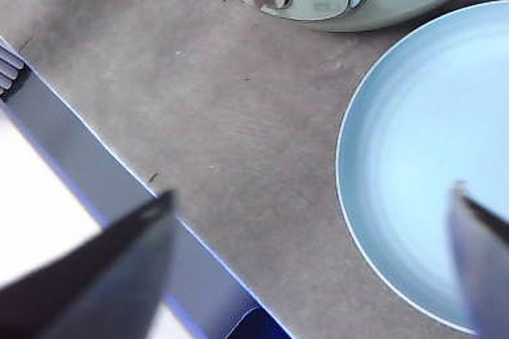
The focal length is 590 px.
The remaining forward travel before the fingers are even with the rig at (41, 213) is 11.1 in.
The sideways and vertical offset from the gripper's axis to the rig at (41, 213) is 8.3 in left and 7.2 in down.
